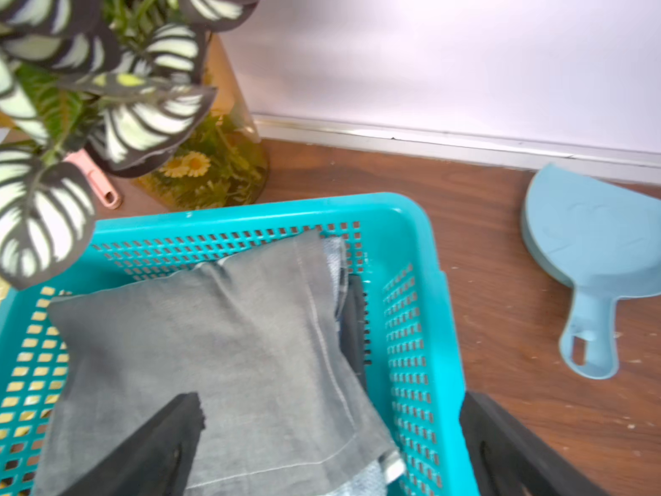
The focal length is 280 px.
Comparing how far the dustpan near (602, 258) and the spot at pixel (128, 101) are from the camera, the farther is the dustpan near (602, 258).
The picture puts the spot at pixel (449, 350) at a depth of 191 millimetres.
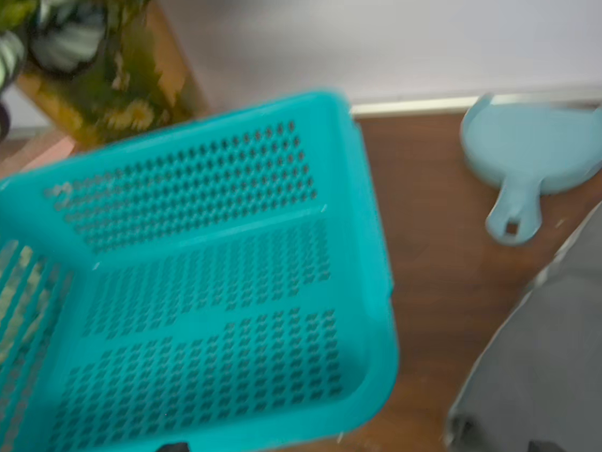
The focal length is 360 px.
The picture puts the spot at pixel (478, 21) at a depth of 379 millimetres.
